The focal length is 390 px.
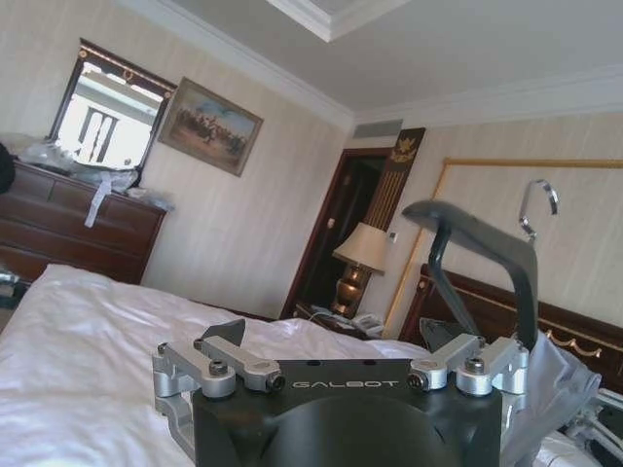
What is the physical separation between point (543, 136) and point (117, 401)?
2546mm

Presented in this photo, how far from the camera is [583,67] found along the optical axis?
216.6cm

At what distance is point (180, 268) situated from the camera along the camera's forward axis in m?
3.68

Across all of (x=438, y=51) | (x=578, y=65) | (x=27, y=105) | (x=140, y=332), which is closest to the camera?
(x=140, y=332)

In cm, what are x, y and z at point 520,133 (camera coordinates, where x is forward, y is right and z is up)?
(245.1, 133.1, 67.9)

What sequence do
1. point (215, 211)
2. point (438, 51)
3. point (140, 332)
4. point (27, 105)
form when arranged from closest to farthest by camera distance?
point (140, 332) < point (438, 51) < point (27, 105) < point (215, 211)

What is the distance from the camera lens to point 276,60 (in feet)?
11.78

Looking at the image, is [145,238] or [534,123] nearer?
[534,123]

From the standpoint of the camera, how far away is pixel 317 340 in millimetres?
1831

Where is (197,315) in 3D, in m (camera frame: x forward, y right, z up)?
(1.621, -0.494, -0.325)

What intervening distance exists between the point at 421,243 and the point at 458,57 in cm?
128.4

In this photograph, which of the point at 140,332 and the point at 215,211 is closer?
the point at 140,332

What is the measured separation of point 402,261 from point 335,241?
1.30 m

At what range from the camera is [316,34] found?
9.361 feet

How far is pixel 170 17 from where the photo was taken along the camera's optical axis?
3250 millimetres

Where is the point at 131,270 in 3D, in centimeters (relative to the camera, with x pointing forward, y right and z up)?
(301.8, -143.7, -25.3)

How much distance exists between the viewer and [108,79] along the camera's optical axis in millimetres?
3081

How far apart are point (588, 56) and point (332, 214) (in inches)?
101.84

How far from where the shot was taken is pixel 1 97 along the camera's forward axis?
2.83 metres

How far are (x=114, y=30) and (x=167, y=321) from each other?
282.0 cm

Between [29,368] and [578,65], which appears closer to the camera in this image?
[29,368]

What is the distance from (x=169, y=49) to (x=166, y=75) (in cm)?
22.3

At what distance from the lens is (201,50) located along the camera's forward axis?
3.42 meters
